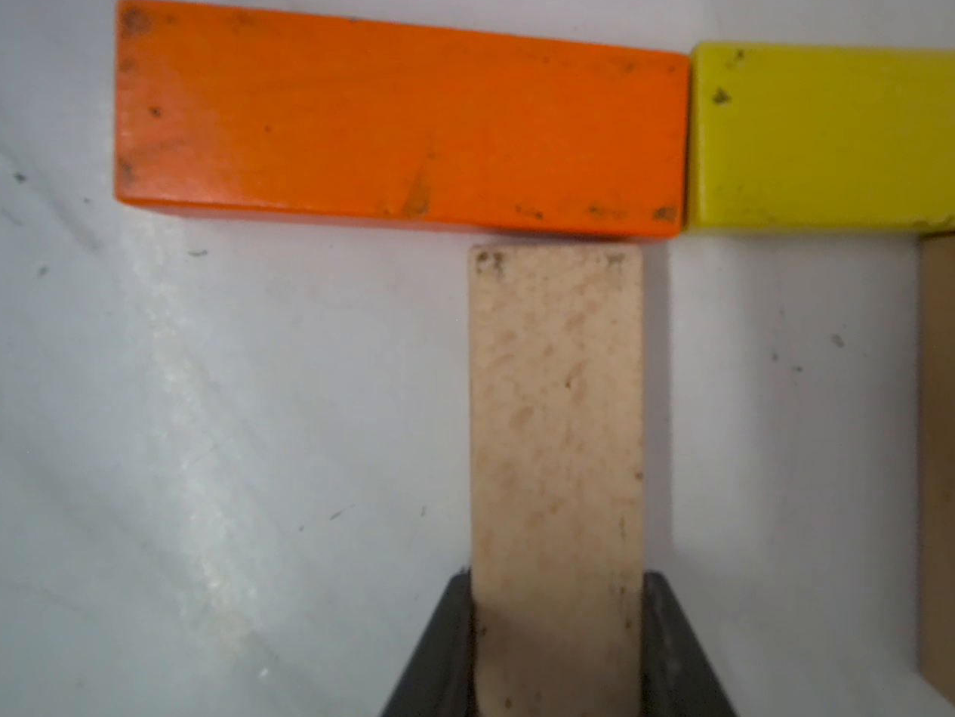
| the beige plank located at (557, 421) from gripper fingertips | 4 cm |
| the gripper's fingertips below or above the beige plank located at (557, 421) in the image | below |
